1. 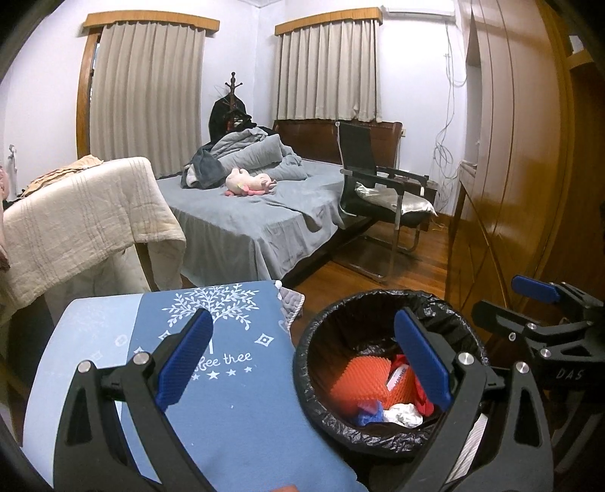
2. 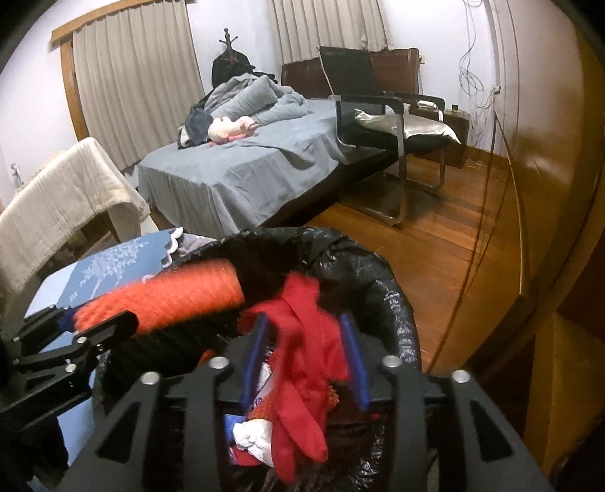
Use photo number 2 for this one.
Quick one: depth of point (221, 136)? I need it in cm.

about 111.7 cm

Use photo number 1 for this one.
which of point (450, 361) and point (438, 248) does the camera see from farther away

point (438, 248)

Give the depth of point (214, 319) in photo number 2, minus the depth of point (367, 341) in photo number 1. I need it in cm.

-16.5 cm

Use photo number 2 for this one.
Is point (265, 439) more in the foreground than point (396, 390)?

no

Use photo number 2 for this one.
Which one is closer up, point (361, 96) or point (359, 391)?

point (359, 391)

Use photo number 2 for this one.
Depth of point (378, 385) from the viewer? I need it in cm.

about 6.5 cm

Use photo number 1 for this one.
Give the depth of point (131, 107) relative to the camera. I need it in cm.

about 163.7 cm

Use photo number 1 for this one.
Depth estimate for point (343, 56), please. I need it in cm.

about 205.4 cm

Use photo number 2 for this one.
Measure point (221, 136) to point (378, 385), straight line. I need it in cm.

about 130.9 cm

